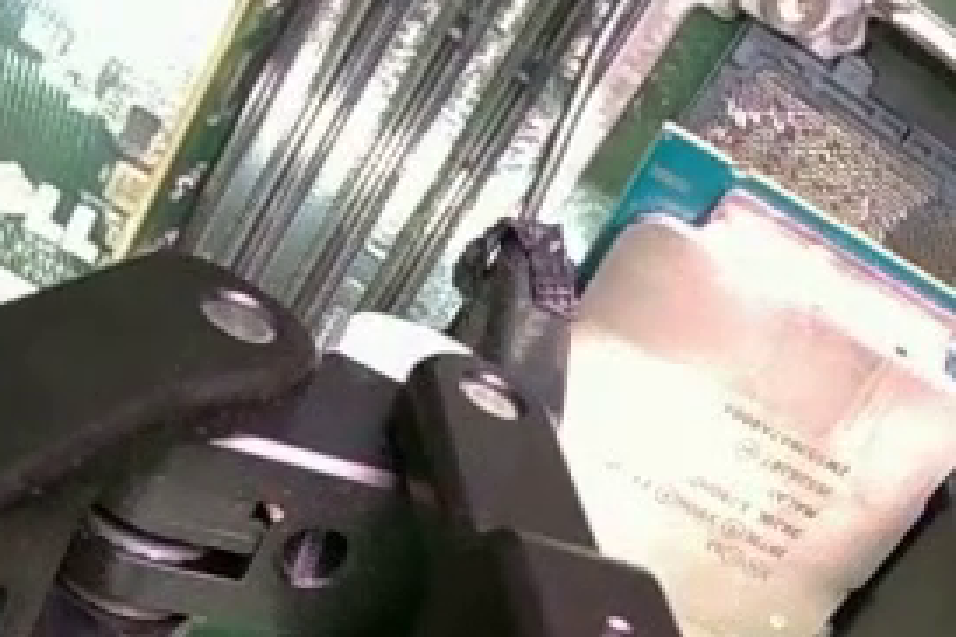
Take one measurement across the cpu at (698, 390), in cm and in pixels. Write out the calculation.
Physical span ≈ 4.3 cm
Edge pixels: (576, 316), (907, 518)
Span in pixels = sqrt((907 - 576)^2 + (518 - 316)^2) = 388 px
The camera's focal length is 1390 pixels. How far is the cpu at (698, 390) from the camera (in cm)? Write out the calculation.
Depth = focal length * physical span / span in pixels = 1390 * 4.3 / 388 = 15.4 cm
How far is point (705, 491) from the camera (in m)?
0.150
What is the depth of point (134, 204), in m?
0.200
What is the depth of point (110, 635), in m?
0.104
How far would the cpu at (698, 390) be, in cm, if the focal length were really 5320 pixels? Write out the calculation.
Depth = focal length * physical span / span in pixels = 5320 * 4.3 / 388 = 59.0 cm
